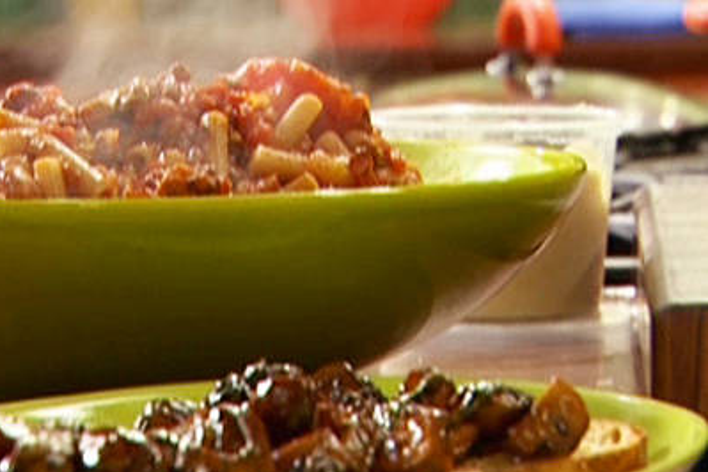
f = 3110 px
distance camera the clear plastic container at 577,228 1.473 m
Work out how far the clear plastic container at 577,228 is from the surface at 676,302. 0.322 m
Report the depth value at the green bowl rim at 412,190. 1.151 m
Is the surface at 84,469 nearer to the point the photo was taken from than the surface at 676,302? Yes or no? Yes
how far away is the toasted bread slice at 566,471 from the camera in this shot 1.014 m
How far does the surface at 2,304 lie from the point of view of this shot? 1.156 m
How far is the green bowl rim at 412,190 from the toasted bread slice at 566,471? 0.172 m
